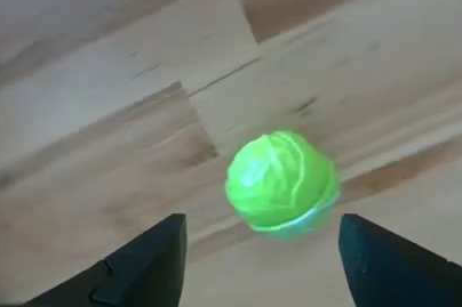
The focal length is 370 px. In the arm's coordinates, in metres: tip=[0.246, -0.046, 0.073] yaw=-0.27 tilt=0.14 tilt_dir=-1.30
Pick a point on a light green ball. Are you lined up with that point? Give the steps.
Light green ball: at (281, 187)
Spot straight below the gripper: (251, 150)
Gap right in the image ≈ 0.012 m
Gap up in the image ≈ -0.012 m
Image right, in the arm's axes = (cos(yaw), sin(yaw)) = (cos(-0.27), sin(-0.27)) = (0.964, -0.267)
Image up, in the arm's axes = (-sin(yaw), cos(yaw)) = (0.267, 0.964)
Move = gap right × image right + gap up × image up = 0.012 × (0.964, -0.267) + (-0.012) × (0.267, 0.964) = (0.008, -0.015) m
New position = tip + move = (0.246, -0.046) + (0.008, -0.015) = (0.254, -0.061) m
Distance to move = √(0.008² + (-0.015)²) = 0.017 m
Lined up (within 0.02 m)? 0.017 < 0.02, so yes
